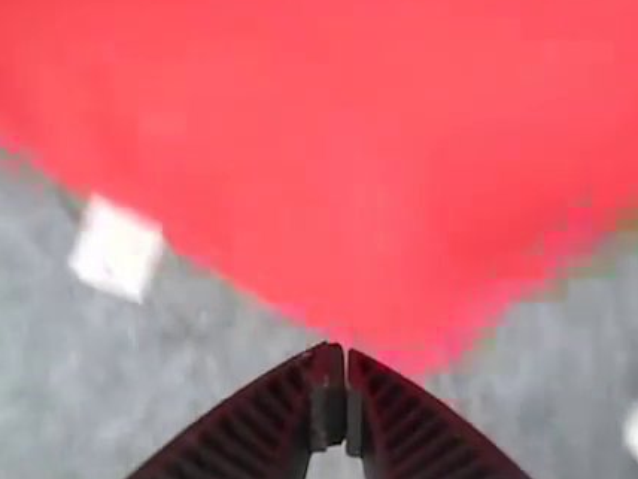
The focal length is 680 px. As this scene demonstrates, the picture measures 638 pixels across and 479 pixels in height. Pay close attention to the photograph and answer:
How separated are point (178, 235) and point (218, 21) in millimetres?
57

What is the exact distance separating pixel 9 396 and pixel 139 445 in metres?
0.041

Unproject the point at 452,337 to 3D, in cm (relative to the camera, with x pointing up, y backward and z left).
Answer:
(-2.8, -19.2, -3.8)

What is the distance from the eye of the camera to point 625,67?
157 millimetres

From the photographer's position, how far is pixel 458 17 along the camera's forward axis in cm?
15.5

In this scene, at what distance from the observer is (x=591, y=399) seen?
0.645 feet

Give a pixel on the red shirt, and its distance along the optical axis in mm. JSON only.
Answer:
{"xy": [346, 93], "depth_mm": 165}

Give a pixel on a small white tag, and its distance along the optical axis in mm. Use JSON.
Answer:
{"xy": [118, 255], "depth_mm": 189}

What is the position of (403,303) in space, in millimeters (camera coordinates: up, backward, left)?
(-18, -189, -24)

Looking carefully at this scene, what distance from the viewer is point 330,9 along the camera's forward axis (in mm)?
157

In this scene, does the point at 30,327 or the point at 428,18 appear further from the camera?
the point at 30,327

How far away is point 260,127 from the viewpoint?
0.171 metres

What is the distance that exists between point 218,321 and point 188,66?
0.235 feet

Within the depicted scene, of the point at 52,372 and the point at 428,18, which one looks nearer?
the point at 428,18

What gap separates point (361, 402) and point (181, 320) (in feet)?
0.301

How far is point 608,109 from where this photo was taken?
161 mm

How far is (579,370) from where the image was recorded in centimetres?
19.3

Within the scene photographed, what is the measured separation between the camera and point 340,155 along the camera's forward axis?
0.172 m
